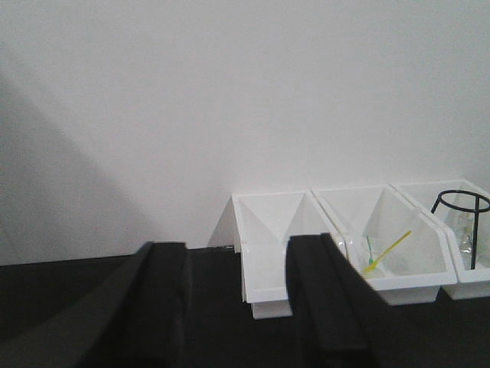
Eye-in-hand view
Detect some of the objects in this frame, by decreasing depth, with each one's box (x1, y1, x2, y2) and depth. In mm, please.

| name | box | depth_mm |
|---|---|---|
| white plastic bin | [232, 191, 345, 319] | 740 |
| white plastic bin | [313, 186, 456, 305] | 621 |
| white plastic bin | [394, 179, 490, 299] | 580 |

